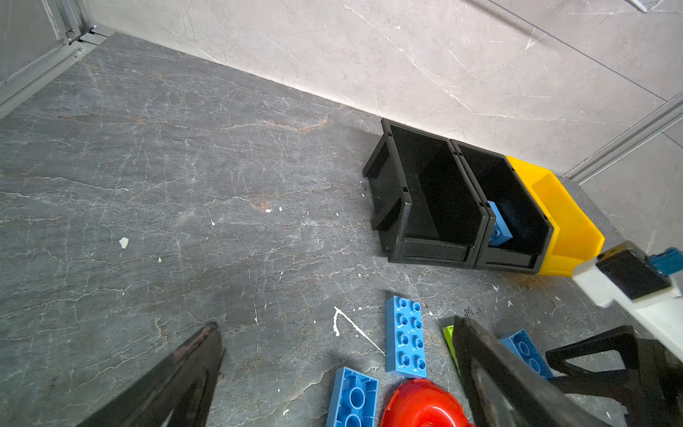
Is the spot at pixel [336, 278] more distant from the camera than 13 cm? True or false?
True
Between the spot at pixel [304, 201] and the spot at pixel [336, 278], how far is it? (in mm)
100 mm
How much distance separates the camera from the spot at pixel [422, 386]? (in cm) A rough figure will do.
22 cm
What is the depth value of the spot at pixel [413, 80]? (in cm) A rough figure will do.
49 cm
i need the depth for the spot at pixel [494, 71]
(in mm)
490 mm
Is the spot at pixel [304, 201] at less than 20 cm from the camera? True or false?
False
